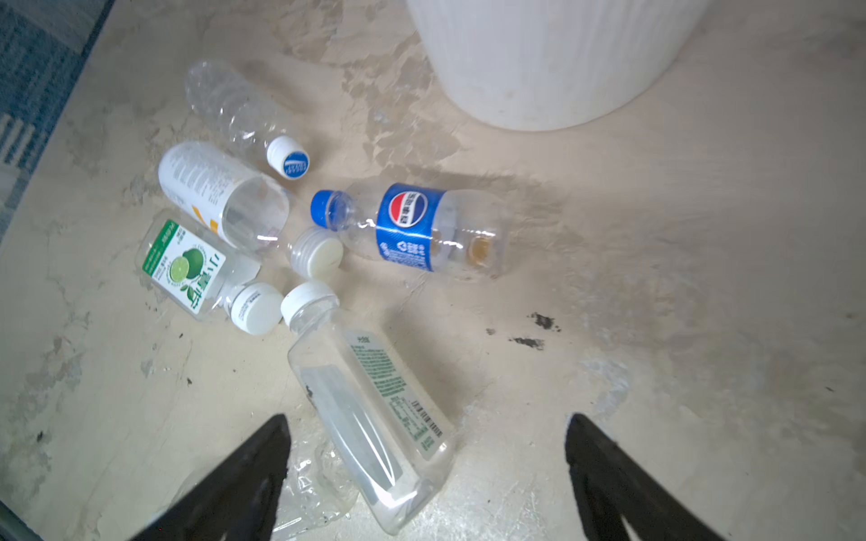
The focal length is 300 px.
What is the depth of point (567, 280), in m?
0.224
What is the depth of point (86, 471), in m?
0.306
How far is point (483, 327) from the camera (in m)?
0.233
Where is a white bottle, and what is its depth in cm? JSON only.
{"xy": [257, 126], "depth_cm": 27.7}
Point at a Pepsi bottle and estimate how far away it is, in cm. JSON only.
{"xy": [422, 228], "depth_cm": 20.0}
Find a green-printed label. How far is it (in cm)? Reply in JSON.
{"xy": [181, 262], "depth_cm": 28.0}
